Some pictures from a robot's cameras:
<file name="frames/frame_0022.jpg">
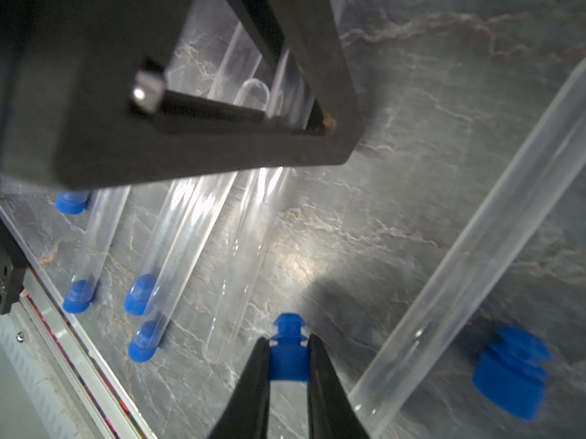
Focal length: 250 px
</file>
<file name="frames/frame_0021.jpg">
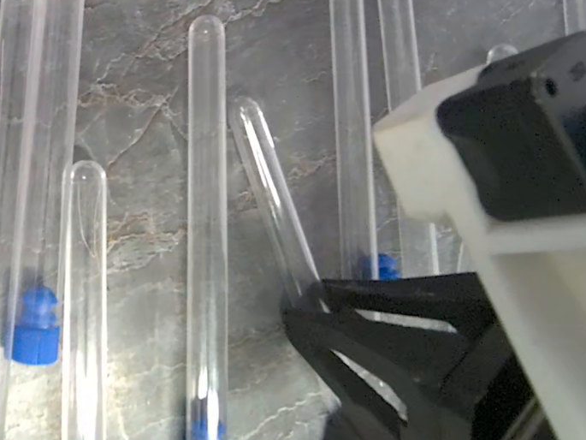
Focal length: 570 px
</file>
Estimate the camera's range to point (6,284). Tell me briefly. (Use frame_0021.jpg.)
170 mm, roughly.
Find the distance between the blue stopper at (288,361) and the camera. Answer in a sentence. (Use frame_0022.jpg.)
It's about 84 mm away.
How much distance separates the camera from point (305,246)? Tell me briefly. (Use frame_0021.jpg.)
Close to 265 mm.
